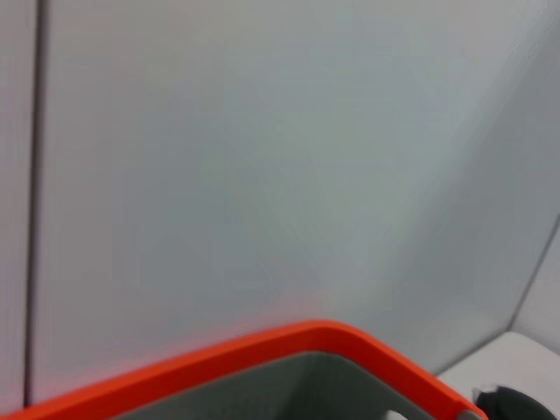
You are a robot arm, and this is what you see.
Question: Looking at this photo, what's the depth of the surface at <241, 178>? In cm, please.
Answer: Looks like 32.5cm.

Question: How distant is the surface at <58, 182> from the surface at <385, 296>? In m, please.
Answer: Somewhere around 0.354m.

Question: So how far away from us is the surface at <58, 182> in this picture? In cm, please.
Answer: The depth is 24.8cm.

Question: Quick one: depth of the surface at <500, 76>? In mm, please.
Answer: Maybe 483mm.

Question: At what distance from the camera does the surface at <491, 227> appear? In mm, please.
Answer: It's 620mm away.

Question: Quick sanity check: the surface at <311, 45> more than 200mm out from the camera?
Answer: Yep.

